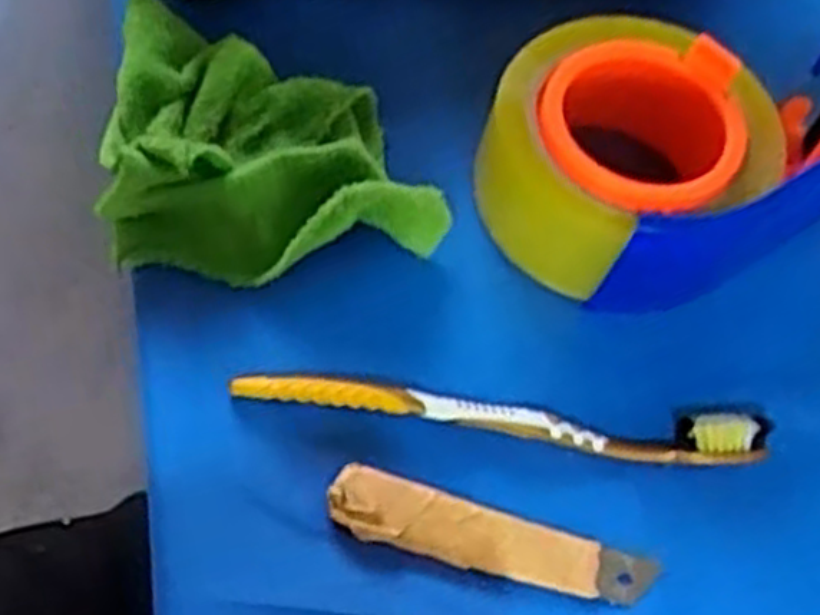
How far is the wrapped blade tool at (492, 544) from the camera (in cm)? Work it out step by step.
Edge pixels: (326, 491), (642, 596)
True size parallel to the image plane ≈ 11.2 cm
Size in the image = √((642 − 326)² + (596 − 491)²) = 333 px
Focal length ≈ 1070 px
Depth = focal length × true size ÷ size in the image = 1070 × 11.2 ÷ 333 = 36.0 cm
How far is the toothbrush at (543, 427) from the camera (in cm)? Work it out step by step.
Edge pixels: (235, 399), (769, 444)
True size parallel to the image plane ≈ 18.8 cm
Size in the image = √((769 − 235)² + (444 − 399)²) = 536 px
Depth = focal length × true size ÷ size in the image = 1070 × 18.8 ÷ 536 = 37.5 cm
